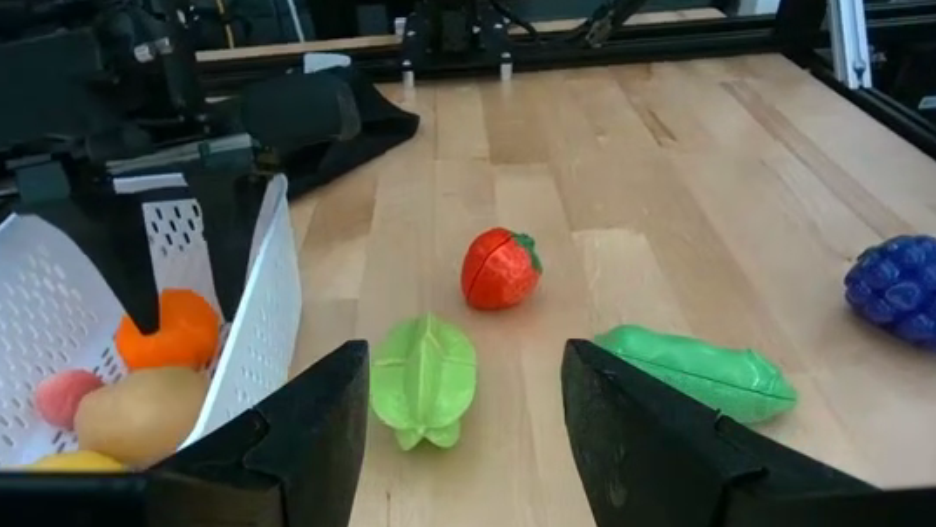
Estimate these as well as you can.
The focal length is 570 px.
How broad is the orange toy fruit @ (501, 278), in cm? 4.4 cm
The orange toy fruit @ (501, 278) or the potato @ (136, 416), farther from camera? the orange toy fruit
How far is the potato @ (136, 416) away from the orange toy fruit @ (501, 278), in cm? 19.1 cm
